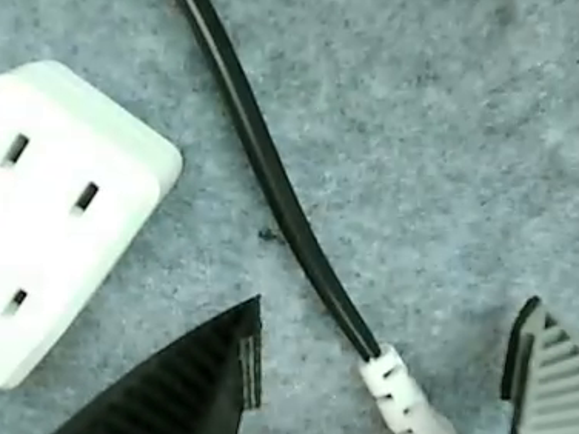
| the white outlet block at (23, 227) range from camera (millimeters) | 118 |
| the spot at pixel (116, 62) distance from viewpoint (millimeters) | 125 |
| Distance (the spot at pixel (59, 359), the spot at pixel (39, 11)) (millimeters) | 68 |
